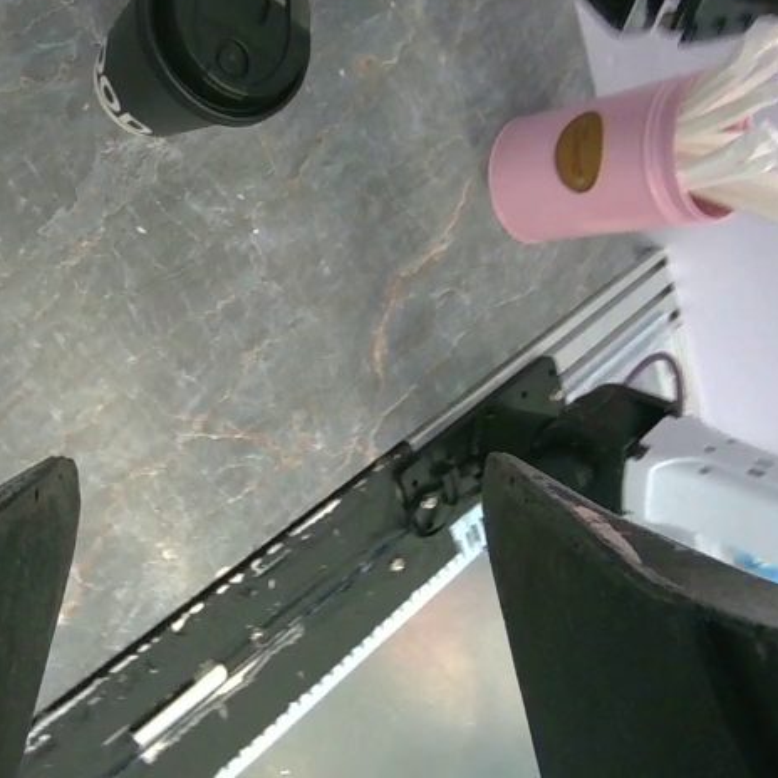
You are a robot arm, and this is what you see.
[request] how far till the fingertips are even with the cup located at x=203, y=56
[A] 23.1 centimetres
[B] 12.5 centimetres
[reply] A
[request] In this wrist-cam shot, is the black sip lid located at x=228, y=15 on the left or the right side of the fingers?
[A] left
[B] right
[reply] A
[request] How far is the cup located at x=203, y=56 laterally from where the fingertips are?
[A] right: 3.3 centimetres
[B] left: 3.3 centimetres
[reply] B
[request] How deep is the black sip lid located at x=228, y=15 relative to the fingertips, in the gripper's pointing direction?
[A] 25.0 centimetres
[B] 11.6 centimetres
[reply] A
